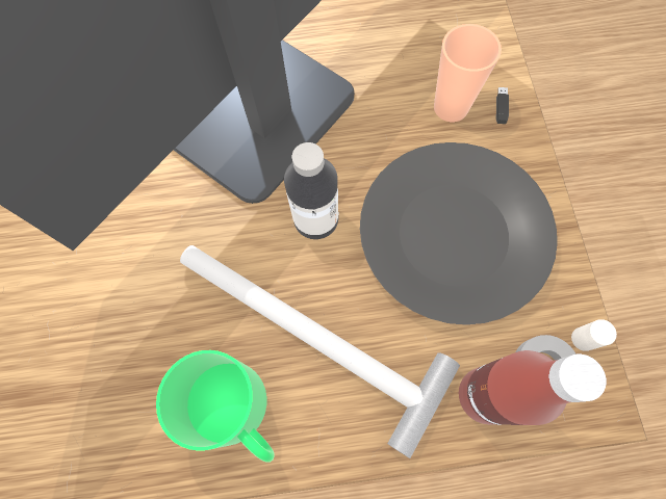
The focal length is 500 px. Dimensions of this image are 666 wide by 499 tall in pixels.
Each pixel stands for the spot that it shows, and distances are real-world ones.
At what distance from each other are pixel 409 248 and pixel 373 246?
47mm

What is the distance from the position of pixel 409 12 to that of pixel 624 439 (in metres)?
0.610

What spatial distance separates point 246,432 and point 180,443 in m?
0.058

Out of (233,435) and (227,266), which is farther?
(227,266)

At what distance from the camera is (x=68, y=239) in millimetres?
488

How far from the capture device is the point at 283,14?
55.9 centimetres

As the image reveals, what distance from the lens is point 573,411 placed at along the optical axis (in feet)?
1.753

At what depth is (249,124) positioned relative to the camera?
0.637 m

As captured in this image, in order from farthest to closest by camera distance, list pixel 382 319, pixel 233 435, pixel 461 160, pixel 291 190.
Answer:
pixel 461 160
pixel 382 319
pixel 291 190
pixel 233 435

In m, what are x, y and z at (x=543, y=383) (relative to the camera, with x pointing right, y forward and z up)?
(0.149, 0.350, -0.094)

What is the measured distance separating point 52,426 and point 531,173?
63.4 centimetres

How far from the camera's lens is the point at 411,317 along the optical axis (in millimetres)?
571

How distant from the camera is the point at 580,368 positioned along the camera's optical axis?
1.066 feet

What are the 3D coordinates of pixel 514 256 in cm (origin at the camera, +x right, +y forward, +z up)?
(21.4, 58.6, -0.8)

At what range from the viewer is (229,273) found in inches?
22.35

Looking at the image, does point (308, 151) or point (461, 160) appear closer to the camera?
point (308, 151)

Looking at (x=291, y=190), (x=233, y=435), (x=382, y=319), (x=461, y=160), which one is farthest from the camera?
(x=461, y=160)

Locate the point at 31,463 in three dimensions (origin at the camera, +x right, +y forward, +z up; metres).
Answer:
(-0.321, 0.528, -0.228)

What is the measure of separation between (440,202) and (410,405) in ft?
0.811

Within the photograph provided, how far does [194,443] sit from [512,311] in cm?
35.7

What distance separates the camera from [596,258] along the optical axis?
1.435 metres

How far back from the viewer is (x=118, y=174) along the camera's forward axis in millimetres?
491
